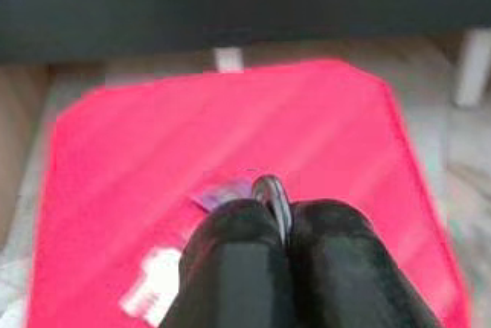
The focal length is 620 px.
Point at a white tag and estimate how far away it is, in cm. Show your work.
Position in the image: (157, 282)
Opposite edges: (137, 317), (176, 248)
Size in the image = √((176 − 137)² + (317 − 248)²) = 79 px
True size ≈ 4.8 cm
Depth = focal length × true size / size in the image = 620 × 4.8 / 79 = 37.7 cm
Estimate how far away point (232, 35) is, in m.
0.86
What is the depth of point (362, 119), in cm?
44.0
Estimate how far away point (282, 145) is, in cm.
42.9
